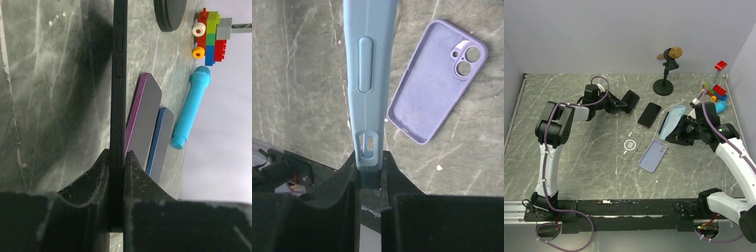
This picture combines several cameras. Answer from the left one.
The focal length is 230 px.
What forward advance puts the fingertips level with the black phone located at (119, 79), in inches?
0.7 in.
